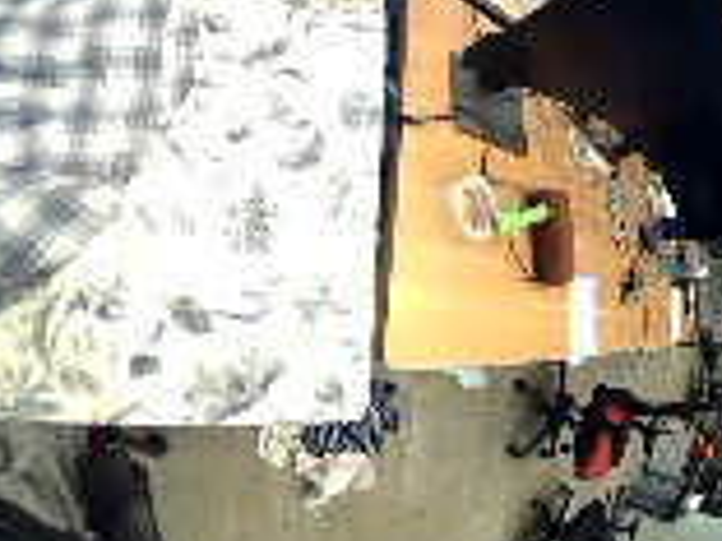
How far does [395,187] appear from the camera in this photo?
61.0 cm

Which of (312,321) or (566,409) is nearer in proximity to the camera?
(312,321)

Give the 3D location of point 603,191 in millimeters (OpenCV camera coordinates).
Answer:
(854, -285, 1120)

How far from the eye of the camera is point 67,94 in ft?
0.98

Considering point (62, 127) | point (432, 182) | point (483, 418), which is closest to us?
point (62, 127)

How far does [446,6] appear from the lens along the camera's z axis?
2.387 ft

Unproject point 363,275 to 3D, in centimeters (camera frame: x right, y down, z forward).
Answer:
(0.4, 0.6, 50.3)

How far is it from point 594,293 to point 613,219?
13.28 inches

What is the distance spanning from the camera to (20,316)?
0.904ft

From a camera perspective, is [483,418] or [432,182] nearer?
[432,182]

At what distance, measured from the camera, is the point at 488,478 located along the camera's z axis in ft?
6.84

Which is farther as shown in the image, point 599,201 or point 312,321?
point 599,201

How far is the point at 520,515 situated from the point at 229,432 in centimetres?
242.8

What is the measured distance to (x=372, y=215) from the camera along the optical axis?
0.51 meters

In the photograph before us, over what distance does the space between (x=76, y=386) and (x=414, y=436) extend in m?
1.75

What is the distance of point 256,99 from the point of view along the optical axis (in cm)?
42.9

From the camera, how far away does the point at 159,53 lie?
1.190 feet

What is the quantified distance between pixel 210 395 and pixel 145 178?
267mm

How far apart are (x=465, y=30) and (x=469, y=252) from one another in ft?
1.78

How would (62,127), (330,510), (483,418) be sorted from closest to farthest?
(62,127) < (330,510) < (483,418)

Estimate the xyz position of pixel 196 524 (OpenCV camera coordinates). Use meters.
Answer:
(-0.671, 1.070, 1.176)

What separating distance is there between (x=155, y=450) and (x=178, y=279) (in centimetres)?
116.7

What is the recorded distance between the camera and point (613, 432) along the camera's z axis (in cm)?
161.9
